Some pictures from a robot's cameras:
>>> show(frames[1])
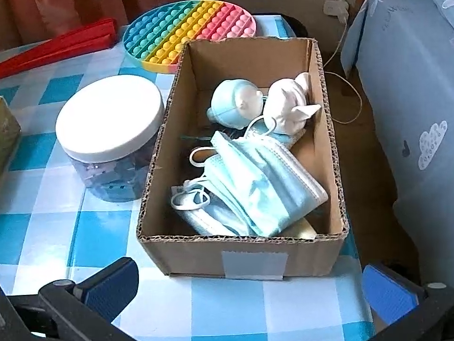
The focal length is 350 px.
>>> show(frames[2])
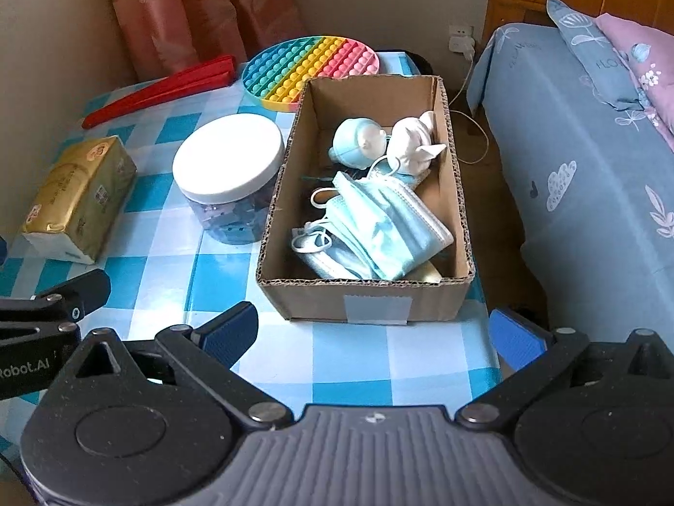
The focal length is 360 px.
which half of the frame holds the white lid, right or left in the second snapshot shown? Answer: left
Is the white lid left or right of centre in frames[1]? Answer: left
